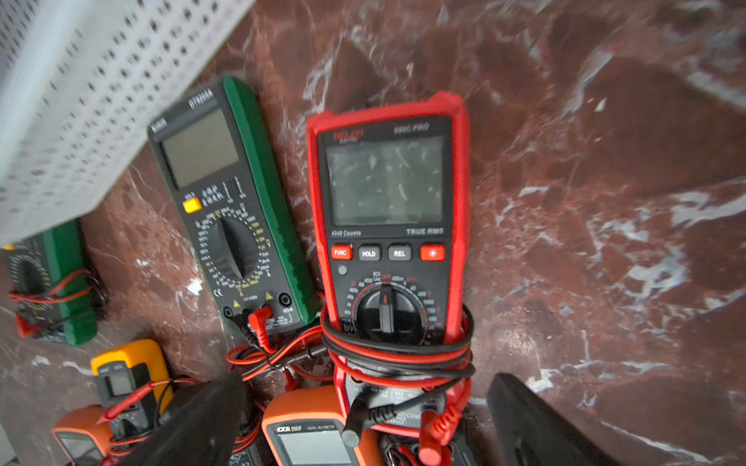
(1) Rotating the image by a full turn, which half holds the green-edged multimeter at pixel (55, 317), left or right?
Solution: Left
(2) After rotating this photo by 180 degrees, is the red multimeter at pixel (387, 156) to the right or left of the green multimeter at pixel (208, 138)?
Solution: Left
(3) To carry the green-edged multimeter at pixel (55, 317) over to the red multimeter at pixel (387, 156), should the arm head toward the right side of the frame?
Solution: Yes
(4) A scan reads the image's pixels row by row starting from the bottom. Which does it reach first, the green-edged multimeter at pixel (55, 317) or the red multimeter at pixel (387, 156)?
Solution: The green-edged multimeter
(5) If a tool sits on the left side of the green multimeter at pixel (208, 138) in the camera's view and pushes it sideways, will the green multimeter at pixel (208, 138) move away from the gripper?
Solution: No
